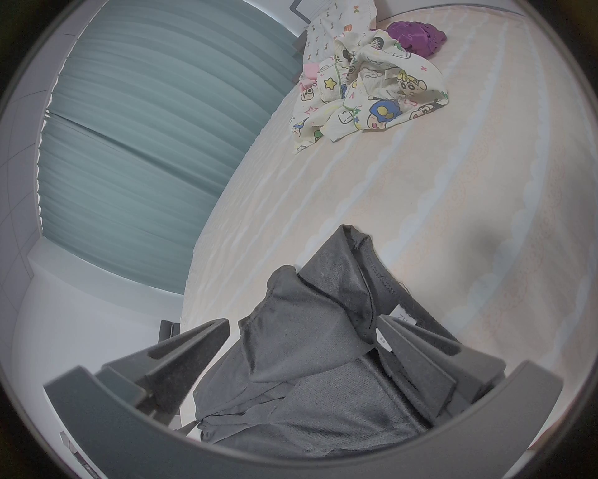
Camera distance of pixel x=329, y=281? Close to 15.1 cm.
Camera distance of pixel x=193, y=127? Close to 102.9 cm.
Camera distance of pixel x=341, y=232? Close to 16.2 cm.
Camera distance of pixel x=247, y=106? Close to 108.2 cm.
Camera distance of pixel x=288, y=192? Close to 30.4 cm.
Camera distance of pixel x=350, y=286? Close to 13.4 cm.
